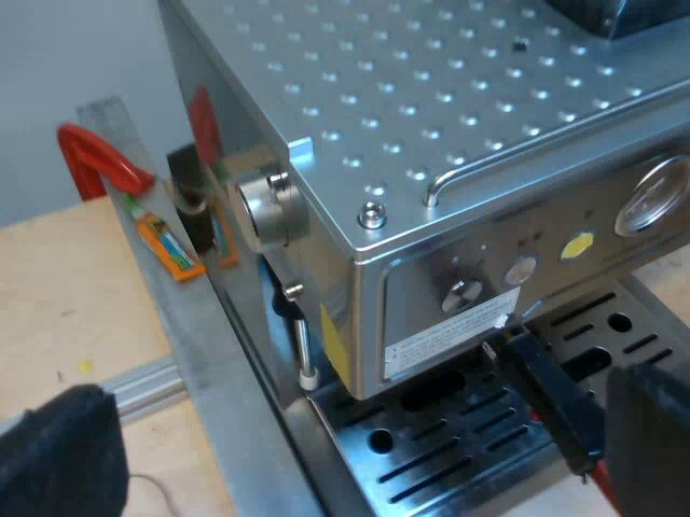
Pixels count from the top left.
> I need to know if pixel (445, 33) is closer than 180 millimeters to the camera.
No
> What is the distance between pixel (664, 270) and pixel (65, 252), measured point to point?
~587 millimeters
> Which is further off, pixel (65, 252) or pixel (636, 409)?
Pixel (65, 252)
> Between pixel (389, 452) and pixel (84, 60), what's the distance?
~600 millimeters
> Distance from camera: which is greater, pixel (84, 60) or pixel (389, 452)?
Pixel (84, 60)
> Estimate how far from the lens pixel (664, 270) is.
~631 millimeters
